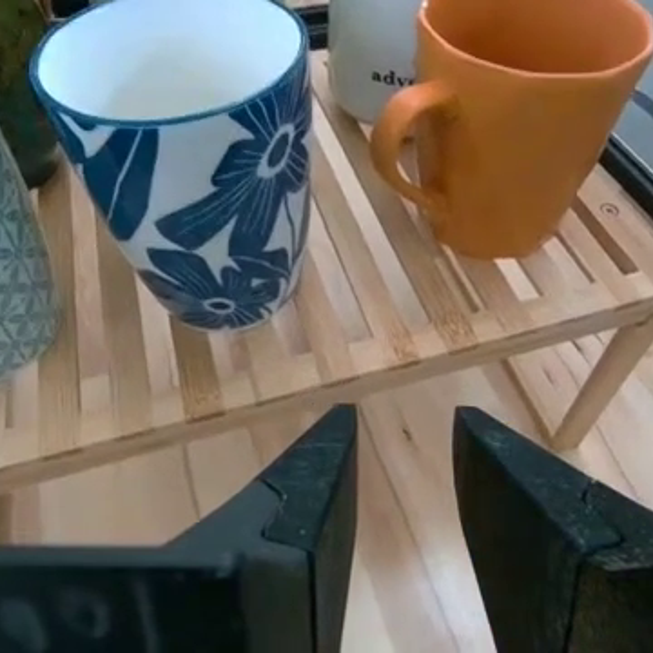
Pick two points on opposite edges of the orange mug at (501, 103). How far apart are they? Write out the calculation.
True size ~ 8.4 cm
Opposite edges: (415, 58), (600, 155)
Size in the image = sqrt((600 - 415)**2 + (155 - 58)**2) = 209 px
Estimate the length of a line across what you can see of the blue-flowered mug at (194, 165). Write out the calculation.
True size ~ 7.6 cm
Opposite edges: (73, 165), (311, 165)
Size in the image = 311 - 73 = 238 px
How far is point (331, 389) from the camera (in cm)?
24.4
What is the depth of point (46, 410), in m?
0.234
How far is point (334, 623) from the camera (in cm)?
7.7
